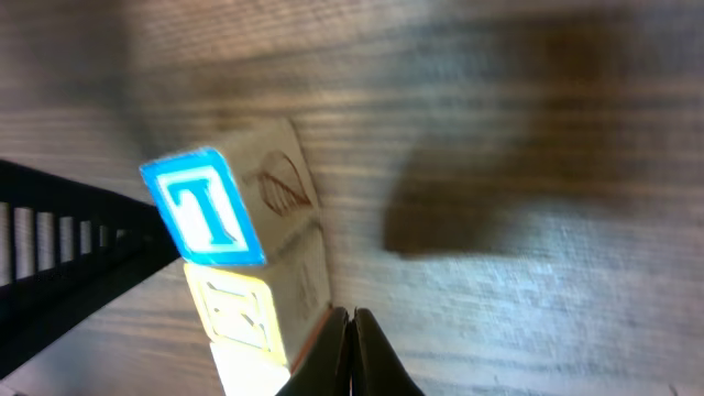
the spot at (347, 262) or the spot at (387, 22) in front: the spot at (387, 22)
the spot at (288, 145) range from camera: 102 mm
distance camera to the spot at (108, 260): 106 mm
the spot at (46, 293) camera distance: 92 mm
